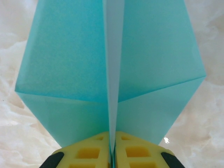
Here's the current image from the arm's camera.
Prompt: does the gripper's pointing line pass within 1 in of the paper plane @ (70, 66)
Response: no

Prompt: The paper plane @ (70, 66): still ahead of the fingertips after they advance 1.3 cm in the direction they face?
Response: yes

